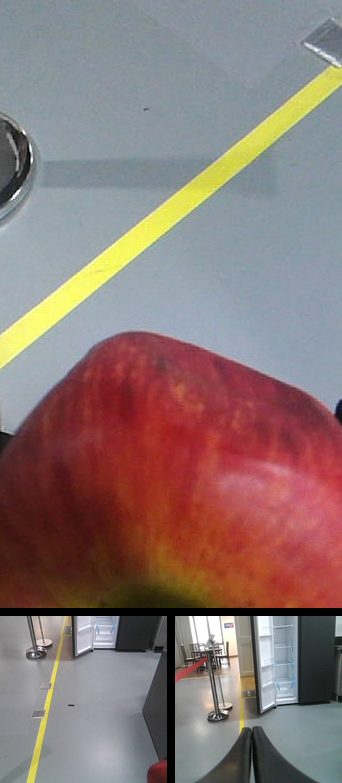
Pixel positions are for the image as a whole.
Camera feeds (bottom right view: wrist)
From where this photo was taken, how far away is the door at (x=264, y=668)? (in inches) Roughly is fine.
About 86 inches.
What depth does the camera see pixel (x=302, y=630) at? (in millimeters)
About 2252 millimeters.
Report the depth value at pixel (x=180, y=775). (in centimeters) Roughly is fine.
About 141 centimeters.
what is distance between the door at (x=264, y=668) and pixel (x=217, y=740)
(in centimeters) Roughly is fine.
About 103 centimeters.
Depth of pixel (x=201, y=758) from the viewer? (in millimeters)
About 1594 millimeters.
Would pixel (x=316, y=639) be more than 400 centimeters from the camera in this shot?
No.
